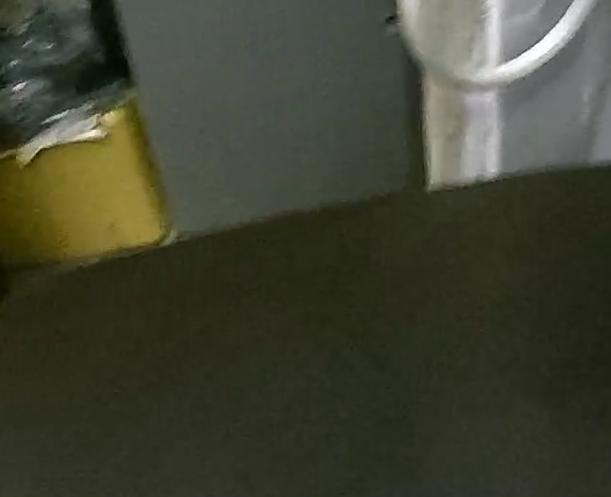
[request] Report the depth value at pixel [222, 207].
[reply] 113.9 centimetres
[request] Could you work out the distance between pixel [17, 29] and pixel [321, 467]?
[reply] 146.0 centimetres
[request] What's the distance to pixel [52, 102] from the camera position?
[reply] 144.0 centimetres
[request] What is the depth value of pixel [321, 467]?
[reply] 27.7 centimetres
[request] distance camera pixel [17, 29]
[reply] 143.9 centimetres
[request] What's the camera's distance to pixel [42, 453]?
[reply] 31.0 centimetres
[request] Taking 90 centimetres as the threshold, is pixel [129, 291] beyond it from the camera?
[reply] no
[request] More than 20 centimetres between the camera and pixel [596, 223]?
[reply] yes
